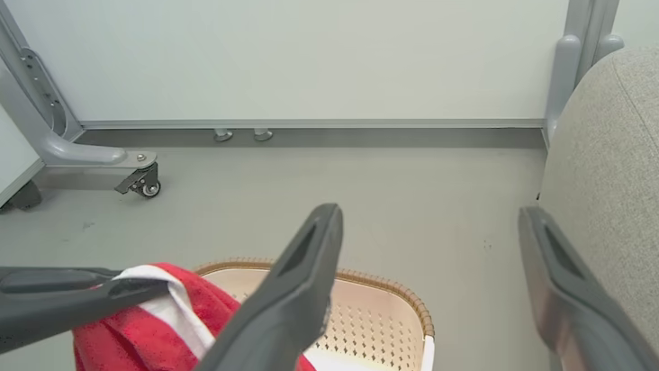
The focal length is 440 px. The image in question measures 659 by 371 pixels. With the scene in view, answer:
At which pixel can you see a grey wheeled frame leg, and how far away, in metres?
(99,161), 0.859 metres

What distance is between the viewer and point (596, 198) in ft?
1.080

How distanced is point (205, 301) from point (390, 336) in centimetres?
28.6

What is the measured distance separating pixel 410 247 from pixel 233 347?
62.0 centimetres

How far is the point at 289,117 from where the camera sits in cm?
86.8

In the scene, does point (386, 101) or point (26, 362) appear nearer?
point (26, 362)

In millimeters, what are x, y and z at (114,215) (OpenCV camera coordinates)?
(-376, 54, 865)

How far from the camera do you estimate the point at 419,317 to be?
16.38 inches

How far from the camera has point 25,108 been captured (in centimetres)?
82.4

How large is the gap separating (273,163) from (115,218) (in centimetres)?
28.7

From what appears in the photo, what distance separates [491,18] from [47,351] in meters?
0.794

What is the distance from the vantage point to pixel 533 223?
9.2cm

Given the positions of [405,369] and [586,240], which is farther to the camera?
[405,369]

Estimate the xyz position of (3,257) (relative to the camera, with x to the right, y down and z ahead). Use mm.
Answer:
(-540, 120, 834)

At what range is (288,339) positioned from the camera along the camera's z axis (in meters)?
0.080

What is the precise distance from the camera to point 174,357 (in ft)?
0.790

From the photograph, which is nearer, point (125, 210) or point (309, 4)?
point (309, 4)

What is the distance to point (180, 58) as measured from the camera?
83.6 centimetres
